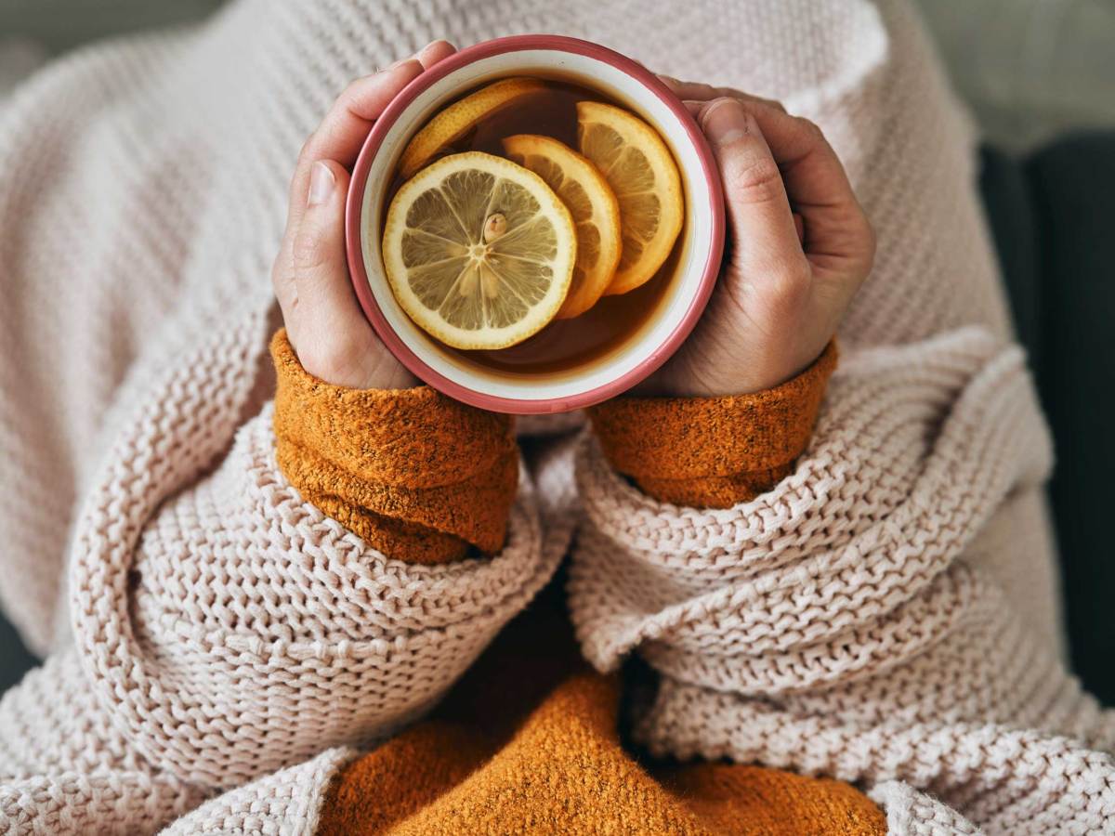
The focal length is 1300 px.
- Give me the width of the mug at (690, 239), please. Give it in millimetres. No need to be exact. Reply in plain English.
- I'd estimate 110 mm.
- How wide does the hand have to open to take the mug rim at (361, 189) (millimetres)? No need to be exact. Reply in plain English.
- 110 mm, roughly.
- Does the lemon slice at (479, 251) stretch wider than 30 mm?
- Yep
